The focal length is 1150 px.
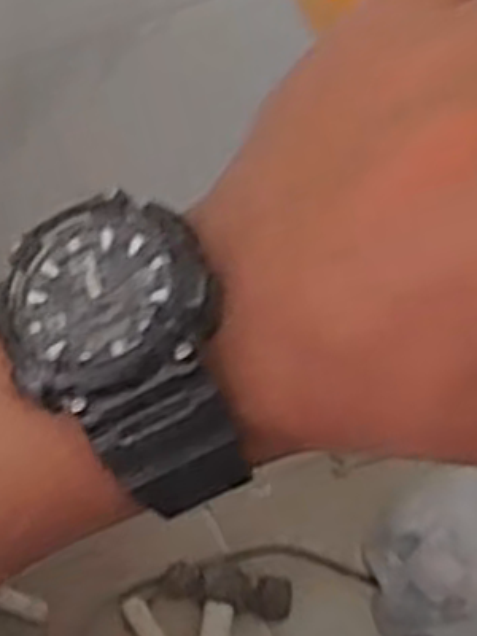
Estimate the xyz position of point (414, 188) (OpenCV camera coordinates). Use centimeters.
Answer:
(3.1, -2.3, 21.0)

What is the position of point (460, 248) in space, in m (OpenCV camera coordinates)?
(0.038, -0.012, 0.206)

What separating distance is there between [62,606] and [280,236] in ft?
2.689

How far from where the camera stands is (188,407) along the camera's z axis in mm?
231

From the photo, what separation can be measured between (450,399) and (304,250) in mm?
40

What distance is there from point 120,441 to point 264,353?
0.034 meters

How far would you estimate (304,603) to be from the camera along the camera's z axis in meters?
1.013

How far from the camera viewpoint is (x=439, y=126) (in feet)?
0.682

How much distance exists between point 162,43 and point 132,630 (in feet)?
1.953

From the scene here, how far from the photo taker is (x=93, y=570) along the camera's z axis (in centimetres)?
101.6

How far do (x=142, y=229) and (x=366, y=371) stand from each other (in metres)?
0.057

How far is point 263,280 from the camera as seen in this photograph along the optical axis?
9.20 inches

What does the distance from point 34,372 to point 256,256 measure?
2.01 inches

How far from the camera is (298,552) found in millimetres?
1037

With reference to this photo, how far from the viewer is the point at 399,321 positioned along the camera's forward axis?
21.7 centimetres

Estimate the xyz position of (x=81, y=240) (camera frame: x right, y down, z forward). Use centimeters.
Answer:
(-3.4, -1.6, 24.6)

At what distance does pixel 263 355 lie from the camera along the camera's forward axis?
23.6 cm

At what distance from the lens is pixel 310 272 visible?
0.227 m
